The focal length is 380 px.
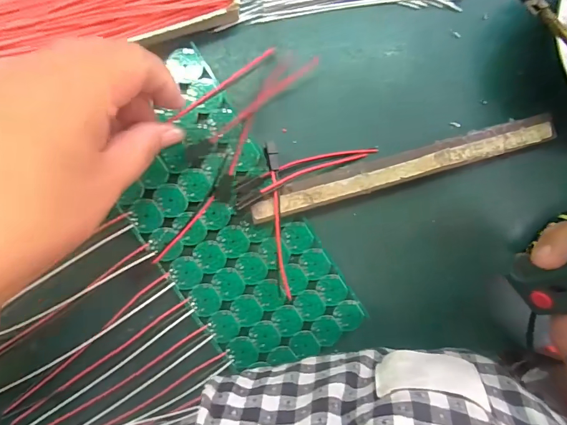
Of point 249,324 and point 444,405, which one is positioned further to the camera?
point 249,324

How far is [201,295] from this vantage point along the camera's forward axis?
0.822ft

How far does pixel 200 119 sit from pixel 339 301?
15.3cm

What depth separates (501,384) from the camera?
0.211 m

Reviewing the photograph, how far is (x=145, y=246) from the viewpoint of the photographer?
0.246 metres

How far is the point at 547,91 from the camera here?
0.866ft

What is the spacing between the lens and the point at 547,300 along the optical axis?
0.227 m

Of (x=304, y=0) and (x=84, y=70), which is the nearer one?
(x=84, y=70)

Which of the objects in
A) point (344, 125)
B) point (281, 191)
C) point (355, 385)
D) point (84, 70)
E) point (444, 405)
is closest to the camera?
point (84, 70)

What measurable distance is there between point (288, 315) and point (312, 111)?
0.463 ft

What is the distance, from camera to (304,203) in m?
0.241

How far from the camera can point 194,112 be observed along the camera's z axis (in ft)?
0.799

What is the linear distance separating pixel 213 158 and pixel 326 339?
5.73 inches

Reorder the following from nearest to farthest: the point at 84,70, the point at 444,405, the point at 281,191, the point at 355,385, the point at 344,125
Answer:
the point at 84,70, the point at 444,405, the point at 355,385, the point at 281,191, the point at 344,125

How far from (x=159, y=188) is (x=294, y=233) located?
0.092 m

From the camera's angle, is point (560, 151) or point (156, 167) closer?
point (156, 167)

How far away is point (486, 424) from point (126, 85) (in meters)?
0.221

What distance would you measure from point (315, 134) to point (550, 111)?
0.163 meters

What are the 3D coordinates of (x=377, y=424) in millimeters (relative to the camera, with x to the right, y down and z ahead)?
(43, 97, 172)

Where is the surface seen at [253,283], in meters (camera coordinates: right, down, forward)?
(-0.020, 0.048, 0.256)

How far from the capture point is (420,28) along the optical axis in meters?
0.266

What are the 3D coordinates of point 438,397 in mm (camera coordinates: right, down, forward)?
(77, 92, 188)

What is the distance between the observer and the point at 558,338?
22.8 cm
